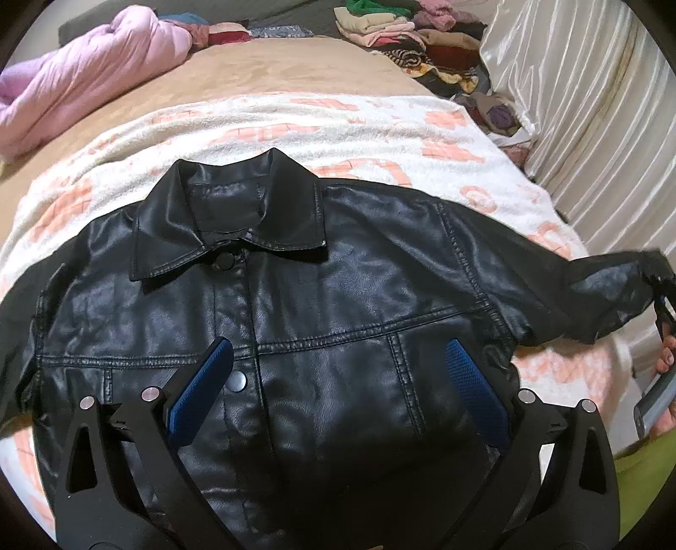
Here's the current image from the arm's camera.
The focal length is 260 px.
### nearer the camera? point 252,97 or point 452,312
Point 452,312

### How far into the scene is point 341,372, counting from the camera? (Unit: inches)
6.8 in

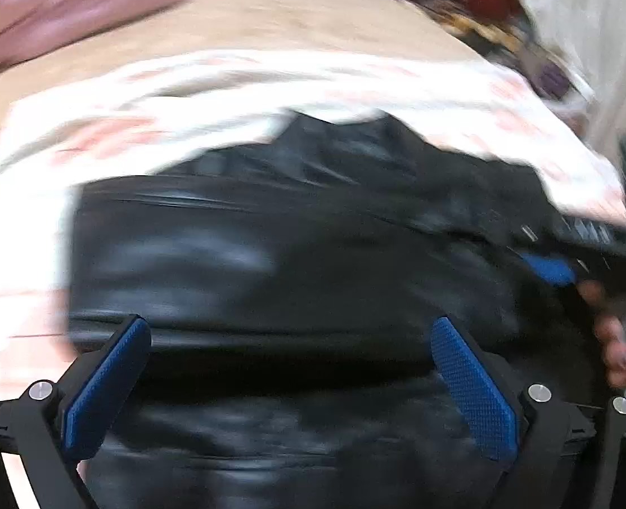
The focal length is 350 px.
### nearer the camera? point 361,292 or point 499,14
Point 361,292

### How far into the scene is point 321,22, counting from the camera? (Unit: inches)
28.1 in

